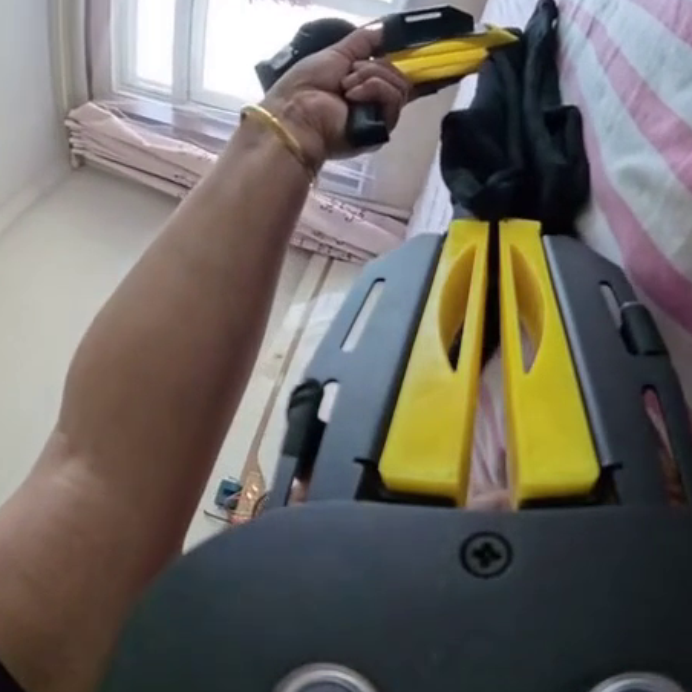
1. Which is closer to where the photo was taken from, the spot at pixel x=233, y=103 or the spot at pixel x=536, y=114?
The spot at pixel x=536, y=114 sits closer.
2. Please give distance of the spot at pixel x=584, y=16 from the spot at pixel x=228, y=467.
My estimate is 2.85 m.
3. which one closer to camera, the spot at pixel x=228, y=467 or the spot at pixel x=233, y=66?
That would be the spot at pixel x=228, y=467.
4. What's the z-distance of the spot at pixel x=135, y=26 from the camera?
Approximately 3.18 m.
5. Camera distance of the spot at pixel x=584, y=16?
Depth: 0.29 m.
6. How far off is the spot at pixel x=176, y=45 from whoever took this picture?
Estimated at 3.18 m.
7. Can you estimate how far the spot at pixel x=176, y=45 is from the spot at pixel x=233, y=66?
Somewhere around 0.58 m.
